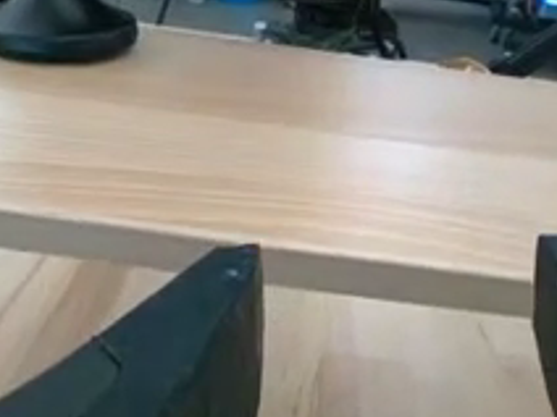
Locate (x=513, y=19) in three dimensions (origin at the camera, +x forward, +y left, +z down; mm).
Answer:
(4035, -1152, -923)

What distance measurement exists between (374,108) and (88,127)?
0.386 ft

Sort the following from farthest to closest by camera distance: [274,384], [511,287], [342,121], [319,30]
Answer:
[319,30] > [274,384] > [342,121] > [511,287]

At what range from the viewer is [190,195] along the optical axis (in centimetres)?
25.7

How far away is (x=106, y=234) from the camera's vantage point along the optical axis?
239 mm

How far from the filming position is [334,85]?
1.195ft

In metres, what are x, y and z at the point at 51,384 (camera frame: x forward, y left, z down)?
(0.070, 0.018, 0.014)

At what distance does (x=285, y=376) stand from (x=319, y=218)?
0.187 meters

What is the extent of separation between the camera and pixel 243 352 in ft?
0.300

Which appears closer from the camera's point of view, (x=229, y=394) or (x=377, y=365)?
(x=229, y=394)

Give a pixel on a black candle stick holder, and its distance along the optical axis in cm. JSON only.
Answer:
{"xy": [51, 24], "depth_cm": 34.6}

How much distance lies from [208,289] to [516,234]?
19.0cm

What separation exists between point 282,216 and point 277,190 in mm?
16

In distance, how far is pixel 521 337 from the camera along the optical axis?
0.476 m

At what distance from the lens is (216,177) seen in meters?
0.270

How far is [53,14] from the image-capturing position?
35.0cm

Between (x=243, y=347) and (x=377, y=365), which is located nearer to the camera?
(x=243, y=347)

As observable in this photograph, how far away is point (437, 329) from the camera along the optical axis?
47.2 centimetres
